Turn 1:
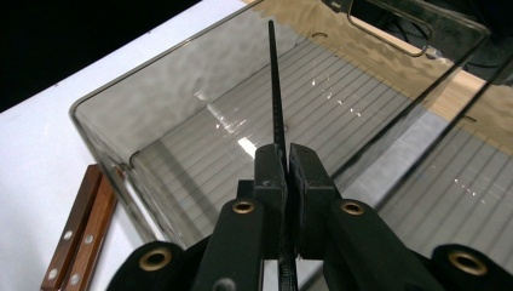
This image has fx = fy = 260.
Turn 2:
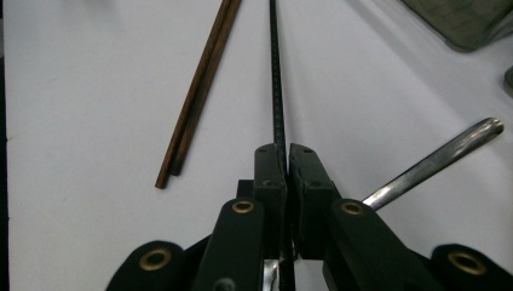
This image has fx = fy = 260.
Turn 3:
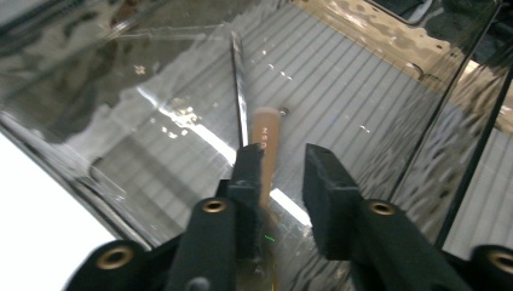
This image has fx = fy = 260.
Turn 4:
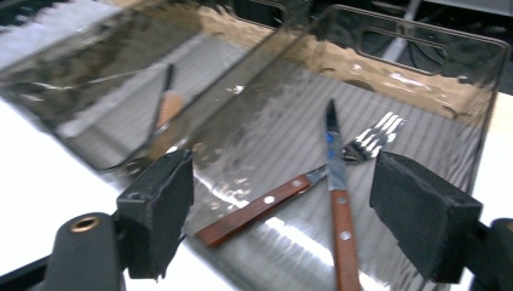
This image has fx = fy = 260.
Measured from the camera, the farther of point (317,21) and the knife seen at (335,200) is point (317,21).
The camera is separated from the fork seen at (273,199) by 207 mm.
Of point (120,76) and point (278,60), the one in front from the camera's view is point (278,60).
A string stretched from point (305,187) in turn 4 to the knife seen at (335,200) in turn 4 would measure 26 mm.
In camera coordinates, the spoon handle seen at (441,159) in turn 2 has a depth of 127 mm.
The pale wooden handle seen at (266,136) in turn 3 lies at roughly 181 mm from the camera.
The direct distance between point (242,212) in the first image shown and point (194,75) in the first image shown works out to 190 mm.
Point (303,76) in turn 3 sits 226 mm from the camera.
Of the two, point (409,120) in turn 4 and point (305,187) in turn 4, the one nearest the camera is point (305,187) in turn 4.
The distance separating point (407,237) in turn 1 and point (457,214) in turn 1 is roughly 43 mm.
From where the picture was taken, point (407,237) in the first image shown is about 188 mm away.
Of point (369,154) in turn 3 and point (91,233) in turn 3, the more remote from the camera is point (369,154) in turn 3.
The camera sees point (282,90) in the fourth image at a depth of 261 mm.
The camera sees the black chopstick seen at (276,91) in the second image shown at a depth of 148 mm.
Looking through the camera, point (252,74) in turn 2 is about 162 mm away.
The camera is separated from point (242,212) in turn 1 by 66 mm.
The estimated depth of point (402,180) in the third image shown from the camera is 114 mm.
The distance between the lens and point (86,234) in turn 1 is 199 mm.
